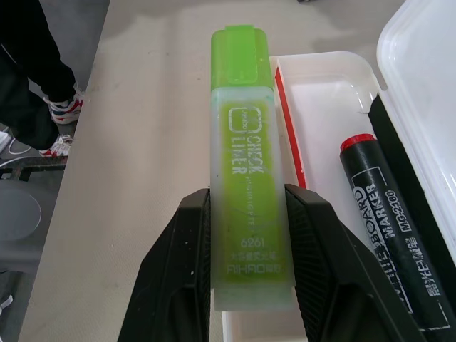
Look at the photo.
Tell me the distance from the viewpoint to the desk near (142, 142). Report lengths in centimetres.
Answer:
16.7 cm
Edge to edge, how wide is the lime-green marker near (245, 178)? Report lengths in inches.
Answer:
0.9 in
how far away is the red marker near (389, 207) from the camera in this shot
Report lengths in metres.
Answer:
0.118 m
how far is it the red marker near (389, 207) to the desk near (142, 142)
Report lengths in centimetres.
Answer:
13.2 cm
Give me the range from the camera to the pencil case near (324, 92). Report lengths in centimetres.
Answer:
16.5 cm
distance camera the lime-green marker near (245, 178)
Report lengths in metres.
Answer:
0.089 m
